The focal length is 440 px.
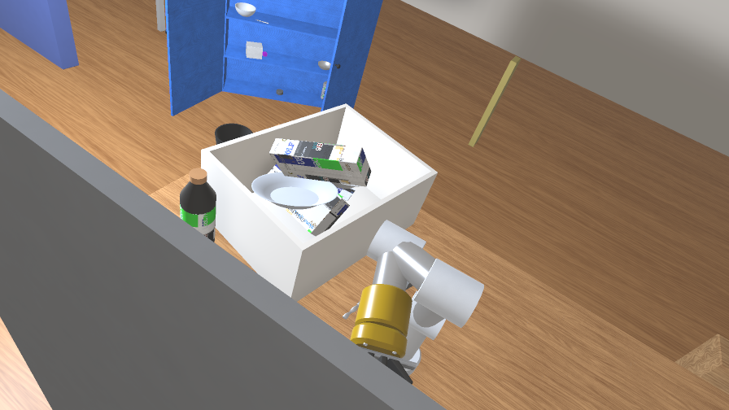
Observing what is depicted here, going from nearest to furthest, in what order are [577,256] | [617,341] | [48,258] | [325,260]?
[48,258], [325,260], [617,341], [577,256]

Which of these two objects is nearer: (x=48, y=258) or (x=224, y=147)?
(x=48, y=258)

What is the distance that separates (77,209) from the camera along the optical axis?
0.350 m

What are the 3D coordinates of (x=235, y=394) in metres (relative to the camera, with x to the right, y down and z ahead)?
(-0.110, 0.162, 0.373)

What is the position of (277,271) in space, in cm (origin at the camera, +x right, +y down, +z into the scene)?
(-16.0, 12.3, 81.2)

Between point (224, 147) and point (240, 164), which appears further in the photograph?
point (240, 164)

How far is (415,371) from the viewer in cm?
80.8

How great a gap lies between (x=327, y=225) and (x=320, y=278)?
13.9cm

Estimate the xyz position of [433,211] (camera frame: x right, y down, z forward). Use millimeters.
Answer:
(407, 36, 2597)

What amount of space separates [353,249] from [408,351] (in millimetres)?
237

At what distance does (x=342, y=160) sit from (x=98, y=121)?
217.7 cm

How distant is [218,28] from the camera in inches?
102.41

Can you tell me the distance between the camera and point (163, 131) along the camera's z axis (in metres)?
2.501

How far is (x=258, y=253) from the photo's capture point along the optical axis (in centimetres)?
83.9

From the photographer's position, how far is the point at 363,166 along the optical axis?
2.789 feet

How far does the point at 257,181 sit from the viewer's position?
0.889m

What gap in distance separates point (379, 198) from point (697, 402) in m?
0.815

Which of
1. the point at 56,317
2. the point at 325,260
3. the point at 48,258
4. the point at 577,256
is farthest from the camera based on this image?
the point at 577,256

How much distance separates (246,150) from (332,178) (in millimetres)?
193

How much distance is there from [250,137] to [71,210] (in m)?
0.565

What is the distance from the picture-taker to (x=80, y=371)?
0.667m

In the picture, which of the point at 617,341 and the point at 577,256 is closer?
the point at 617,341

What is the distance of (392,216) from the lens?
947 millimetres
